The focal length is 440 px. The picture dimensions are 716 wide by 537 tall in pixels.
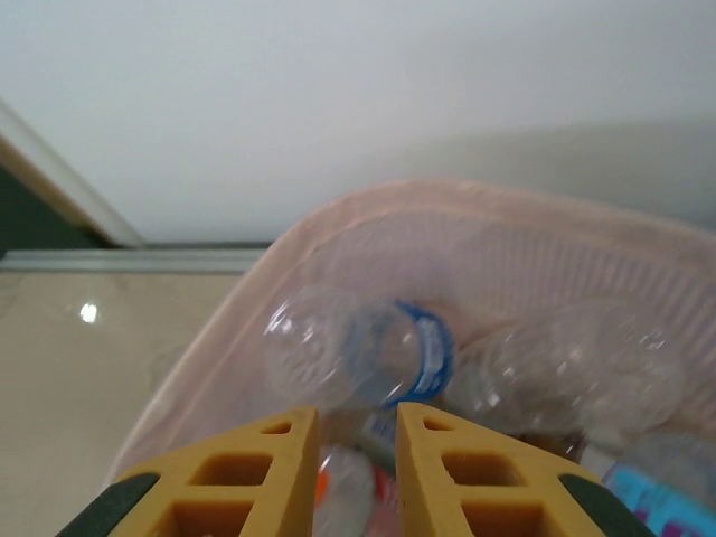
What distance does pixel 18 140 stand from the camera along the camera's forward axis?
2.116 ft

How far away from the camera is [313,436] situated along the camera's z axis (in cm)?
8.4

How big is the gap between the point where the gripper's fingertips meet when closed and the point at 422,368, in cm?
17.8

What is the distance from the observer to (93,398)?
22.63 inches

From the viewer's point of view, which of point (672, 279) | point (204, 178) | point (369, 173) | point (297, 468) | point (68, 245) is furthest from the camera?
point (68, 245)

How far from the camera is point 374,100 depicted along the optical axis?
18.61 inches

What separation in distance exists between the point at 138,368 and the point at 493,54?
565 mm

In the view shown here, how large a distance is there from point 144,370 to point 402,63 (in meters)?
0.49

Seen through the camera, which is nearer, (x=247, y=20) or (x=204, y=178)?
(x=247, y=20)

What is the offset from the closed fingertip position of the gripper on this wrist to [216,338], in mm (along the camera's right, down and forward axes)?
(-67, 1, 115)

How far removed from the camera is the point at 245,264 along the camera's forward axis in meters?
0.65

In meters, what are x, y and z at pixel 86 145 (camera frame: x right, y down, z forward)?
(-0.387, -0.173, 0.630)

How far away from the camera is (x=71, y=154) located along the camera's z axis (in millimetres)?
656

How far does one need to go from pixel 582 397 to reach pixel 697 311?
0.230 ft

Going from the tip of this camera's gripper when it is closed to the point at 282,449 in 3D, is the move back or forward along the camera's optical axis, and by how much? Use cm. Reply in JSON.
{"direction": "back", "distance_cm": 2.2}

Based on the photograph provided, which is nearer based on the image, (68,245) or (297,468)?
(297,468)

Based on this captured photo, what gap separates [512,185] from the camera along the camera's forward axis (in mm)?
532

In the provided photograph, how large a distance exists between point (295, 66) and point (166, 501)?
465 millimetres

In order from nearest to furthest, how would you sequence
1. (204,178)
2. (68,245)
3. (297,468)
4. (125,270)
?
(297,468) < (204,178) < (125,270) < (68,245)

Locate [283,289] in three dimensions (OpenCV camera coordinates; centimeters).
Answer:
(-3.8, 1.2, 23.2)

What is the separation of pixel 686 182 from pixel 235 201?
57.7 centimetres

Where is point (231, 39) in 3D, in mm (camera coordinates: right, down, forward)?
(-126, -230, 445)

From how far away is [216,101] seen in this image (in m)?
0.52

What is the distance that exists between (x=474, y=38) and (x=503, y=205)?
0.25 metres

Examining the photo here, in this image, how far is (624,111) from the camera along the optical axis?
0.42 meters

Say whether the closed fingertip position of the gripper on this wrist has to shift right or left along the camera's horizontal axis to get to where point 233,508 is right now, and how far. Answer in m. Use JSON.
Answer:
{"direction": "left", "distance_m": 0.017}

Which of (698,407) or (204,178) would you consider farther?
(204,178)
